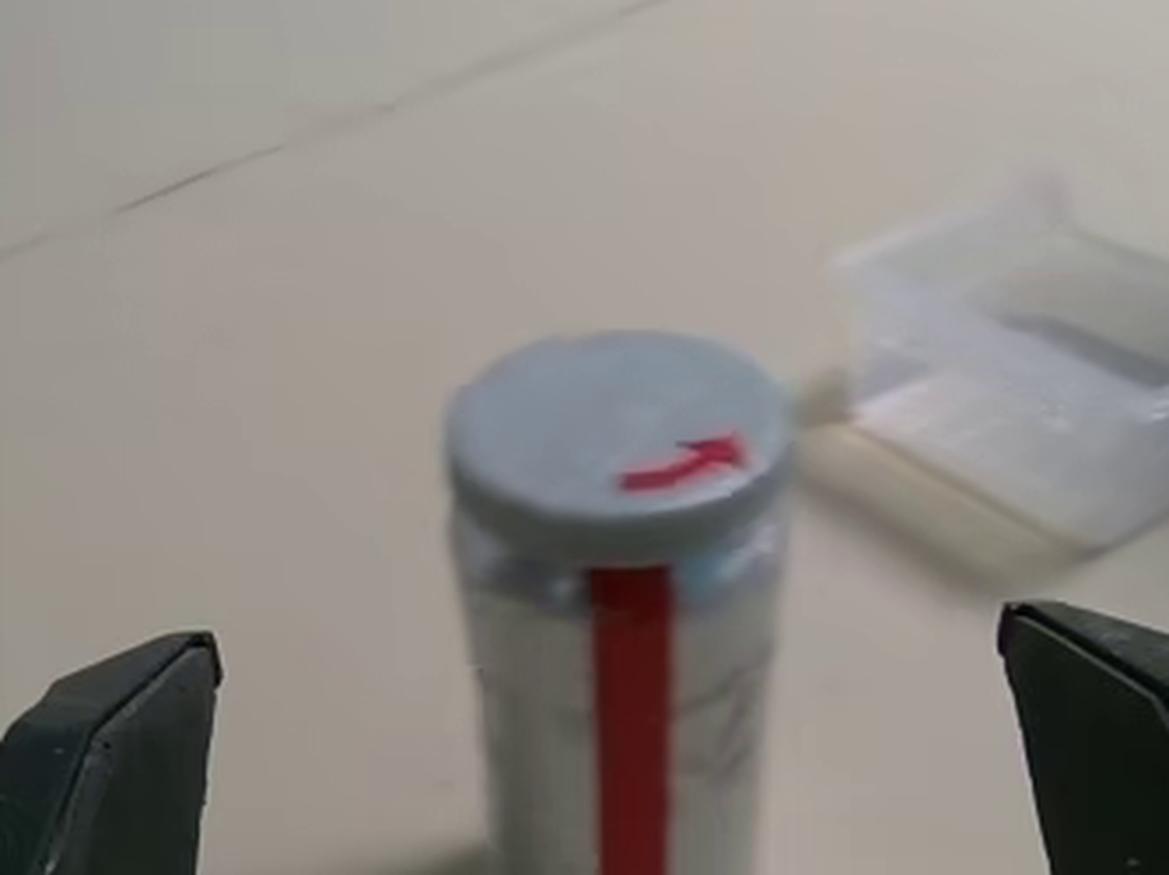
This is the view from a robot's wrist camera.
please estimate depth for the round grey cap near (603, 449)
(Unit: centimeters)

About 18.4 centimetres

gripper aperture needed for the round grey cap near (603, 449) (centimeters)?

About 4.6 centimetres

